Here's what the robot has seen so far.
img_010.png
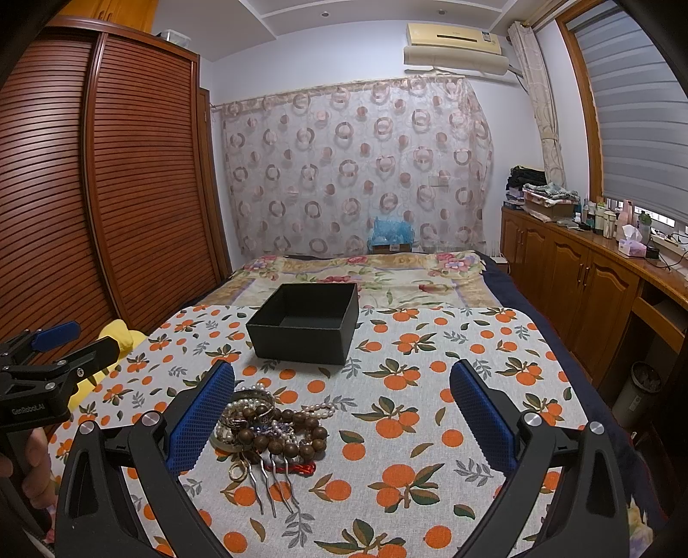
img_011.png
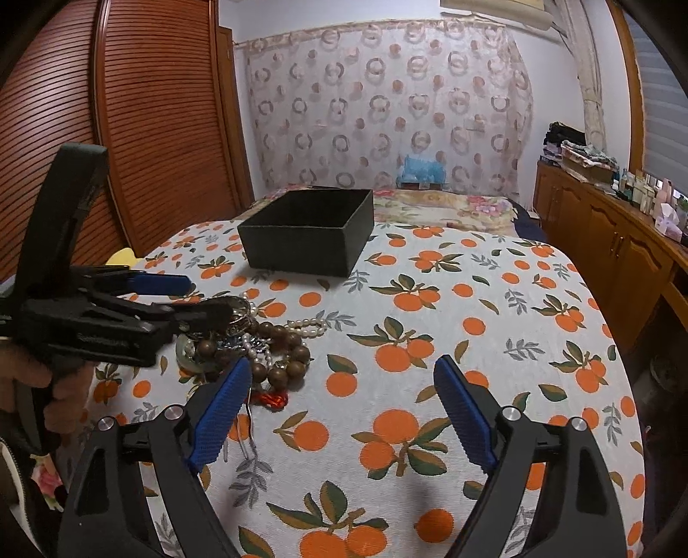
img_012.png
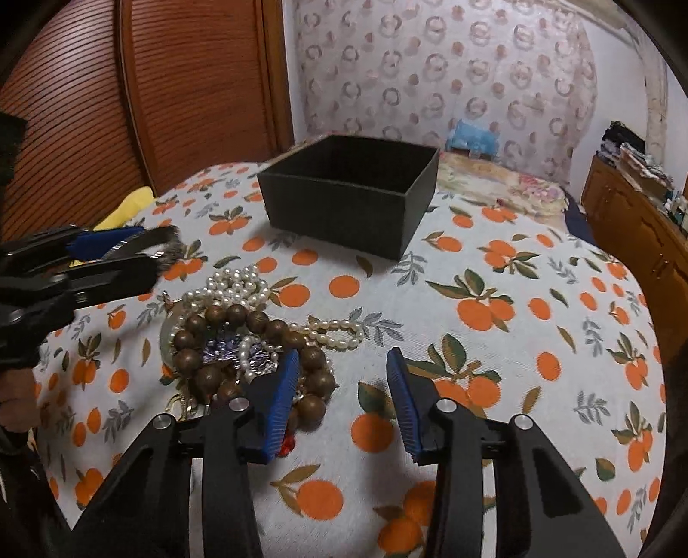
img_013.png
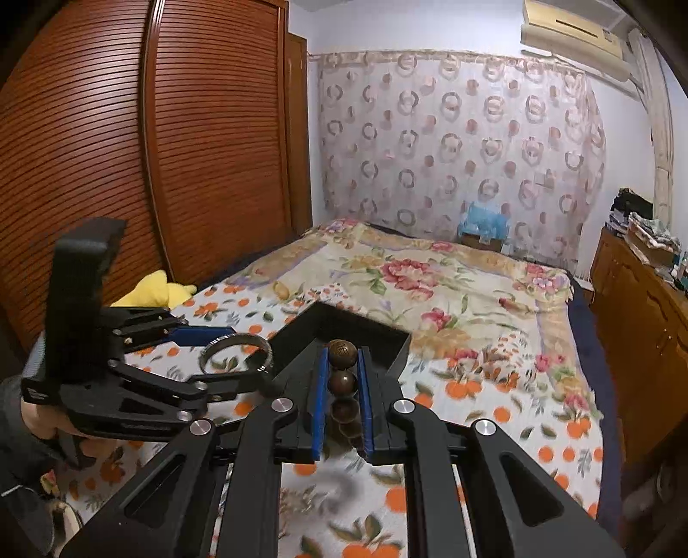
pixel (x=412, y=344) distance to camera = 0.715 metres
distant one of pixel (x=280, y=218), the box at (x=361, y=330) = Pixel (x=280, y=218)
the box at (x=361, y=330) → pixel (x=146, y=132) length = 0.929 metres
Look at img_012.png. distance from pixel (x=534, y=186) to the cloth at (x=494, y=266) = 1.199 metres
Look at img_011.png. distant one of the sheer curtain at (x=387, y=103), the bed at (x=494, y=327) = The sheer curtain
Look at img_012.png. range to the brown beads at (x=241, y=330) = 0.143 metres
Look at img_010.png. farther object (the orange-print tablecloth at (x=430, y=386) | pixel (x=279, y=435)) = The orange-print tablecloth at (x=430, y=386)
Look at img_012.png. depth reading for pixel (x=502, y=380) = 0.127 metres
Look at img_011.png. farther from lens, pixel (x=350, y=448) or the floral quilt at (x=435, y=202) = The floral quilt at (x=435, y=202)
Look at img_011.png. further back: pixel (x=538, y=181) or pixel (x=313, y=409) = Pixel (x=538, y=181)
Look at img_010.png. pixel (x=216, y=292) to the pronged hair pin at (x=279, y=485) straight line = 1.159 metres
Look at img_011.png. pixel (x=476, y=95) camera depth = 1.382 metres
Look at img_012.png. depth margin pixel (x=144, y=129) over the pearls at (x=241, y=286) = 0.394 metres
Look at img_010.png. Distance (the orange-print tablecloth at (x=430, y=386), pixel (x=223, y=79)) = 2.856 metres
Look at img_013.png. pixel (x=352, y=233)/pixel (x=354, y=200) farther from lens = Pixel (x=354, y=200)
